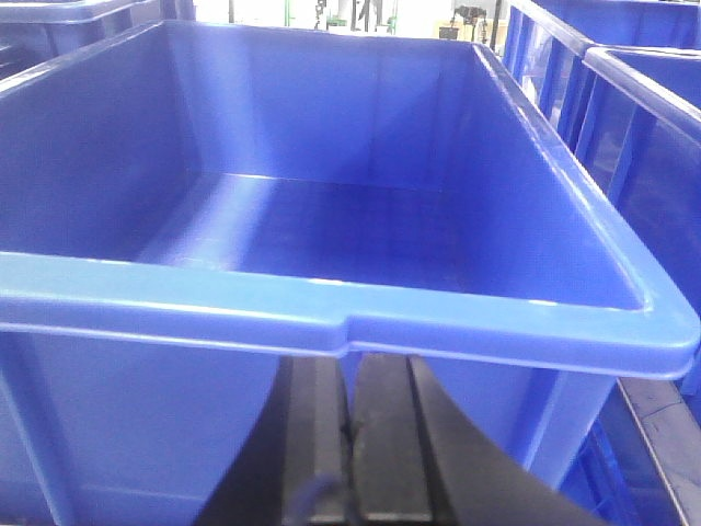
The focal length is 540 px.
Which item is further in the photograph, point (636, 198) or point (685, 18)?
point (685, 18)

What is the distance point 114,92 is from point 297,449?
1.537 feet

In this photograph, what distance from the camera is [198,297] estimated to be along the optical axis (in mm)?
173

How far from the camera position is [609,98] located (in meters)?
0.529

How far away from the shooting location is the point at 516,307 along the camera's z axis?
178 mm

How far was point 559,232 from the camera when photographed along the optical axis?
0.272 meters

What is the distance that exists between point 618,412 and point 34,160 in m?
0.414

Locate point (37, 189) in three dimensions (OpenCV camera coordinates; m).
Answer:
(-0.208, -0.037, 0.365)

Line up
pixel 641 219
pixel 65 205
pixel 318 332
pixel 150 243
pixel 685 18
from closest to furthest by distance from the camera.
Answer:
pixel 318 332, pixel 65 205, pixel 641 219, pixel 150 243, pixel 685 18

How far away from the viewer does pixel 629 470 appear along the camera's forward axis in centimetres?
31.7

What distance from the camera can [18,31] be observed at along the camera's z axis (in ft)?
1.589

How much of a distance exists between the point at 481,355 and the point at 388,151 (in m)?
0.479

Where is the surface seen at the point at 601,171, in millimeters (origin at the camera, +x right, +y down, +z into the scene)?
(252, -74, 544)

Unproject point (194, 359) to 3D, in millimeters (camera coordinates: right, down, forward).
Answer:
(-55, 41, 194)

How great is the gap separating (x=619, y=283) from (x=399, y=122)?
1.445 feet

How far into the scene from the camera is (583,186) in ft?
0.881

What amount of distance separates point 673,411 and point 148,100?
513 millimetres

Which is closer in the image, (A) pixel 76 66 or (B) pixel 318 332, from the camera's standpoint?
(B) pixel 318 332

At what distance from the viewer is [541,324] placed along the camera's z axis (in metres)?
0.172

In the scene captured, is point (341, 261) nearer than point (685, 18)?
Yes

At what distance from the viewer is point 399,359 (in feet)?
0.348

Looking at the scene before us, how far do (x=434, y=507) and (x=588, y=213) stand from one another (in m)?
0.206

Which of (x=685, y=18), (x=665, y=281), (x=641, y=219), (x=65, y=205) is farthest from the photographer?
(x=685, y=18)
